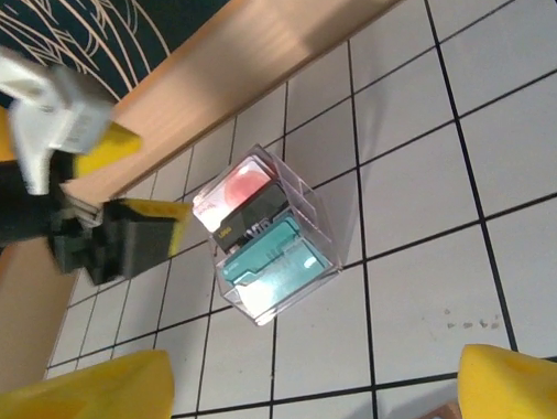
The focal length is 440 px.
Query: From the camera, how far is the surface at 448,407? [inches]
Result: roughly 10.2 in
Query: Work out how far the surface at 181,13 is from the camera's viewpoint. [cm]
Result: roughly 55.7 cm
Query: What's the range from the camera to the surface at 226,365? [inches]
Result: roughly 16.5 in
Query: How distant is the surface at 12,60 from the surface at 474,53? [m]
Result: roughly 0.350 m
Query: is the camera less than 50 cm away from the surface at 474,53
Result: yes
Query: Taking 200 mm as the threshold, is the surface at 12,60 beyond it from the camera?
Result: yes
